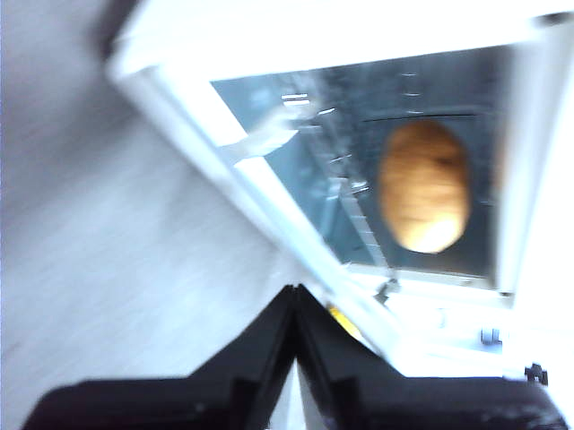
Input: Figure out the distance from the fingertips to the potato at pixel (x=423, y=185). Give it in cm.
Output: 16.2 centimeters.
